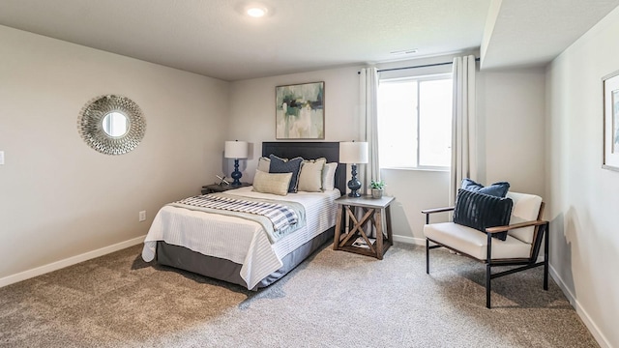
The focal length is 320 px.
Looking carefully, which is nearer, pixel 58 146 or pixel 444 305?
pixel 444 305

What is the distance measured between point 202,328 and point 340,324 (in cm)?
96

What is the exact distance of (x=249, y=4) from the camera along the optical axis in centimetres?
233

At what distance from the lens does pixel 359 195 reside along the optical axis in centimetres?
394

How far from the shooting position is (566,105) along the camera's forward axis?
2.68m

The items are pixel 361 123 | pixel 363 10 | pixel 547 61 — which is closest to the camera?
pixel 363 10

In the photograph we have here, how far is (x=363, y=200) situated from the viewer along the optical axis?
3.68 m

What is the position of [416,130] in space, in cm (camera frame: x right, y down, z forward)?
(134, -54, 395)

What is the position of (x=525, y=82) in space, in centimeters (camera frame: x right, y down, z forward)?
(227, -96, 330)

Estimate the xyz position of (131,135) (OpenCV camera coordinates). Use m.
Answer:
(-2.17, -0.46, 3.83)

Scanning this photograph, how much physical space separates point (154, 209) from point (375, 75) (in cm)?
336

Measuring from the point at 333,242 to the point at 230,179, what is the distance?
2.16 metres

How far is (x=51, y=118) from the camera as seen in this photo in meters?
3.12

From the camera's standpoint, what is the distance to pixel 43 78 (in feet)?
9.99

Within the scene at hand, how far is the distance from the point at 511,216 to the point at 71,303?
3739 millimetres

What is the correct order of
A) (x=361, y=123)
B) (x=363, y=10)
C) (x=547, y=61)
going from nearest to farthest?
(x=363, y=10) → (x=547, y=61) → (x=361, y=123)

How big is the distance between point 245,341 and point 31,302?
1.88 m

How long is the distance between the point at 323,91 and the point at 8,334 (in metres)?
3.85

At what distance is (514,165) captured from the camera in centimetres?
341

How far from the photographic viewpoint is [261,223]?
268 cm

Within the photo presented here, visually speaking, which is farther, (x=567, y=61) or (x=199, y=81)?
(x=199, y=81)

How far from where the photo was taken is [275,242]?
2.73 meters
